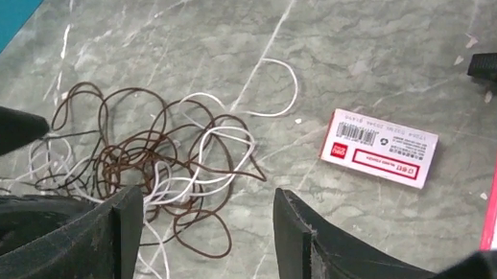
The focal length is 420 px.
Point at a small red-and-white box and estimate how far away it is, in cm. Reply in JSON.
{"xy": [372, 145], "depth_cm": 28.1}
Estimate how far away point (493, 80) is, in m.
0.271
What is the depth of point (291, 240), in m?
0.105
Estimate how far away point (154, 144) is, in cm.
33.5
